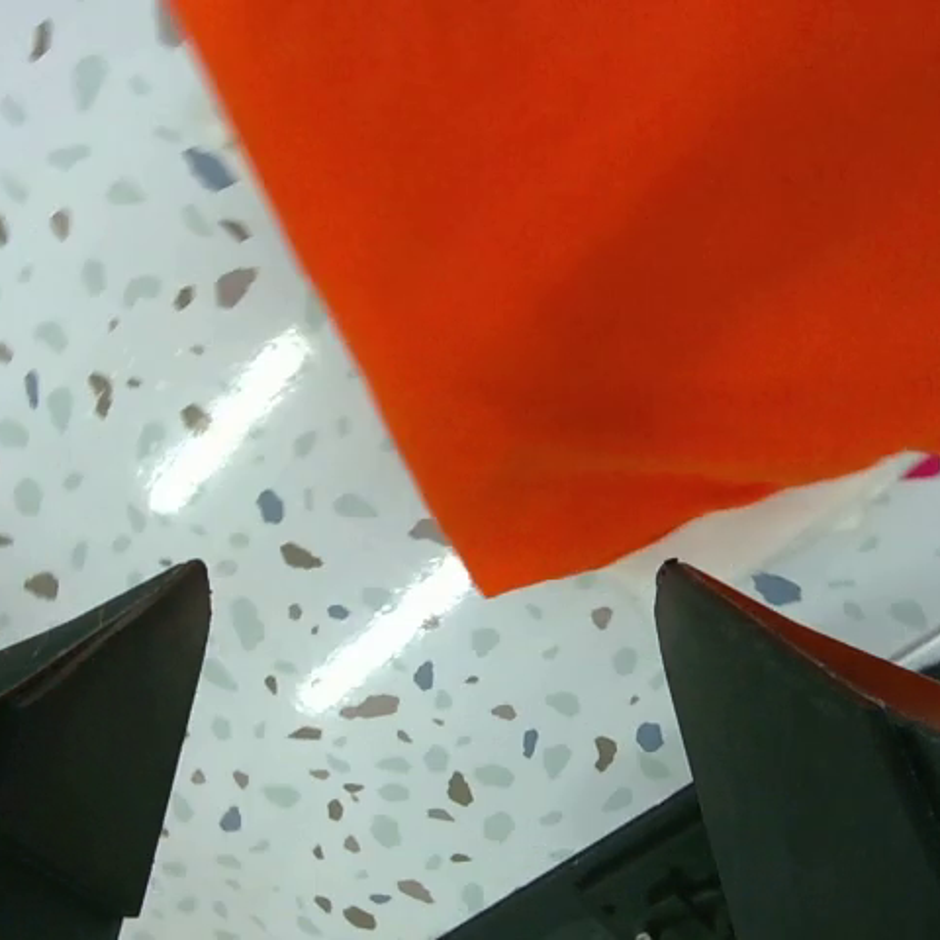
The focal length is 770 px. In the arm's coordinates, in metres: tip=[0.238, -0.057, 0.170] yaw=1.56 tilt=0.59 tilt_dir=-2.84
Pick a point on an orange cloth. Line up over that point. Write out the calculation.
Orange cloth: at (658, 265)
Spot straight below the gripper: (494, 445)
Error right in the image ≈ 0.044 m
Error up in the image ≈ 0.053 m
Image right, in the arm's axes = (cos(yaw), sin(yaw)) = (cos(1.56), sin(1.56)) = (0.011, 1.000)
Image up, in the arm's axes = (-sin(yaw), cos(yaw)) = (-1.000, 0.011)
Move = error right × image right + error up × image up = 0.044 × (0.011, 1.000) + 0.053 × (-1.000, 0.011) = (-0.053, 0.045) m
Goal = tip + move = (0.238, -0.057) + (-0.053, 0.045) = (0.185, -0.012) m
Length of the move = √((-0.053)² + 0.045²) = 0.070 m
Lined up already (within 0.02 m)? 0.070 ≥ 0.02, so no
